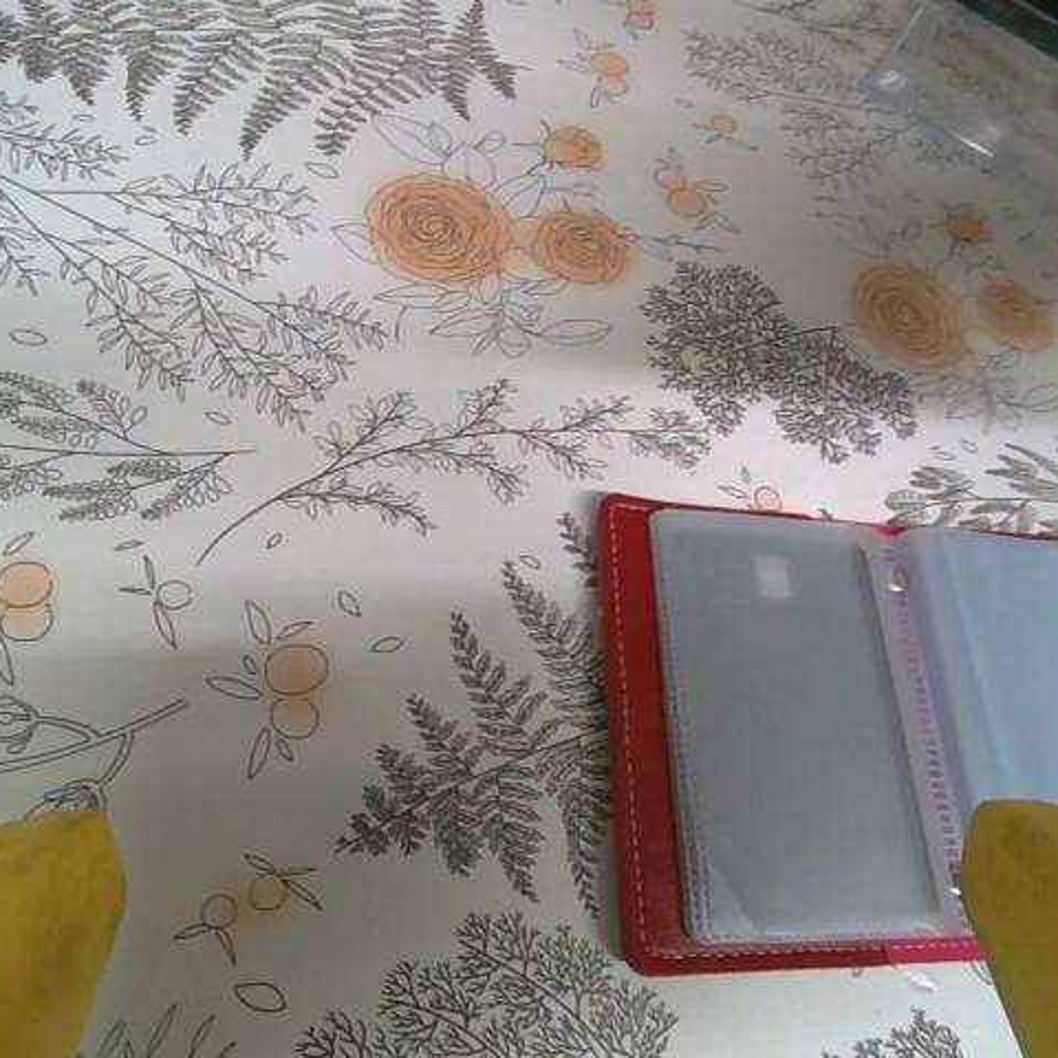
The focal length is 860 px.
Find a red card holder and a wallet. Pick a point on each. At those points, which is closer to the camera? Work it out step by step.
Red card holder: pixel (660, 948), depth ≈ 16.7 cm
Wallet: pixel (832, 684), depth ≈ 19.6 cm
Comparison: 16.7 < 19.6
Closer: red card holder
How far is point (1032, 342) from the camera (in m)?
0.27
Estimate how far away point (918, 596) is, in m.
0.22
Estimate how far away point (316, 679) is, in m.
0.18
